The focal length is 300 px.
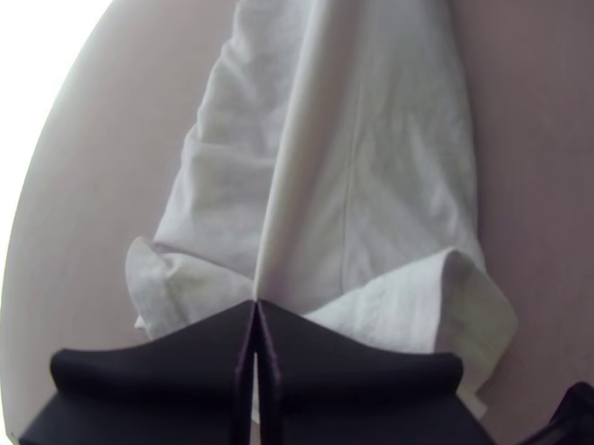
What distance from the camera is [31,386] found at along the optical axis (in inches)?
6.98

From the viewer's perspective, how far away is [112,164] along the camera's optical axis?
20.0cm

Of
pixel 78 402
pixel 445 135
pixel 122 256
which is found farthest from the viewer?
pixel 122 256

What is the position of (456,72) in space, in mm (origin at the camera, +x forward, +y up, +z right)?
(156, 94, 104)

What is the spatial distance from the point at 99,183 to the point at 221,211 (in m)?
0.13

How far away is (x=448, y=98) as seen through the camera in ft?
0.50

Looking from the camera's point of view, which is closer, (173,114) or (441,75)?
(441,75)

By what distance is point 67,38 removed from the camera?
0.29 meters

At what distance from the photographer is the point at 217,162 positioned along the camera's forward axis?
159 millimetres

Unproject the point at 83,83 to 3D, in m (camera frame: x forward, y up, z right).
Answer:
(0.243, 0.157, -0.226)

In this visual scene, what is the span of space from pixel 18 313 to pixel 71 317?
0.348ft

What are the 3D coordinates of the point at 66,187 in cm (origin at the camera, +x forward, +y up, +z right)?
(21.1, 3.3, -20.4)

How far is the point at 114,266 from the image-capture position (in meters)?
0.18

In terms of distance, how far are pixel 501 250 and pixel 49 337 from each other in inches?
13.26

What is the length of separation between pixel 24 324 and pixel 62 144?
0.19 metres

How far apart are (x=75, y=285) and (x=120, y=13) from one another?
0.33 metres

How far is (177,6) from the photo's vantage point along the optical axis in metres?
0.23

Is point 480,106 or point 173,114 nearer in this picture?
point 480,106

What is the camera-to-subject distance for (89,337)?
17.3 centimetres

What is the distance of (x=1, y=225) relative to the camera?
240mm

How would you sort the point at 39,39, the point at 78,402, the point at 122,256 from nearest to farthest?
1. the point at 78,402
2. the point at 122,256
3. the point at 39,39

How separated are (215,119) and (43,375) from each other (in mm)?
273

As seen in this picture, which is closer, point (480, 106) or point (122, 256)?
point (480, 106)
